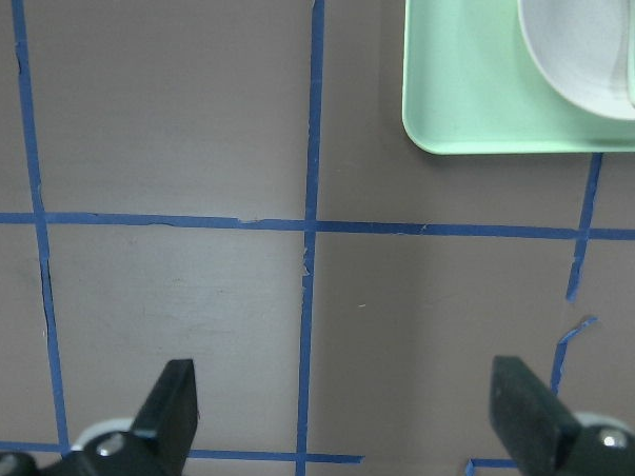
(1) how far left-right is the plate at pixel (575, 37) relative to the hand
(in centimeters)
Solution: Right: 19.5 cm
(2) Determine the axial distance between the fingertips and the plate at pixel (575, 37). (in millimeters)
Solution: Roughly 270 mm
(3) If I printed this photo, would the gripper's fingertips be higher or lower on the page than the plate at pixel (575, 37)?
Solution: Lower
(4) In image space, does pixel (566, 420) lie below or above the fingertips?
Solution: Below
